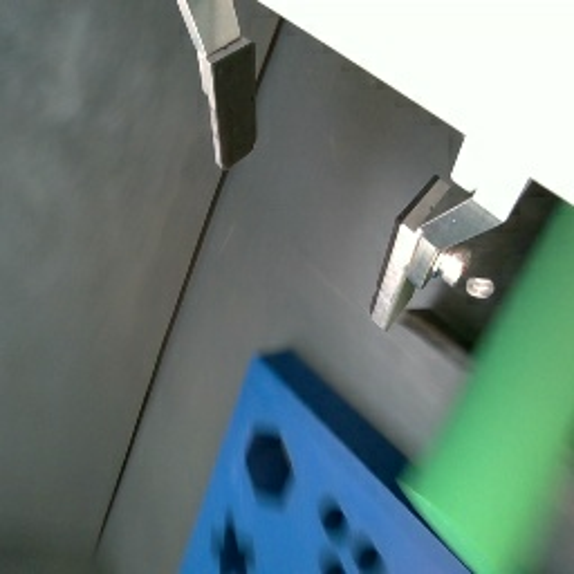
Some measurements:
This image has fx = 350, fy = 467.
Say the depth of the peg at 514,382. In m, please. 0.146 m
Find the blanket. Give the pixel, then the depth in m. no blanket in this image
